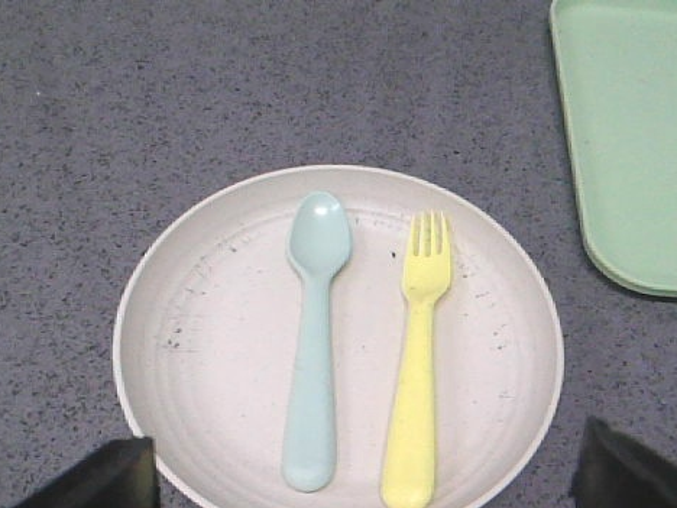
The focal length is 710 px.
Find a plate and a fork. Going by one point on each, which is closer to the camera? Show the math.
Plate: at (209, 314), depth ≈ 34.5 cm
Fork: at (408, 481), depth ≈ 29.0 cm
Comparison: 29.0 < 34.5
Closer to the camera: fork
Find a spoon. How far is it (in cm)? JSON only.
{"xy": [321, 235], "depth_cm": 36.5}
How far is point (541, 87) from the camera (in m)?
0.461
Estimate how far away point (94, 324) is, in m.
0.339
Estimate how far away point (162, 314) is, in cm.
33.3
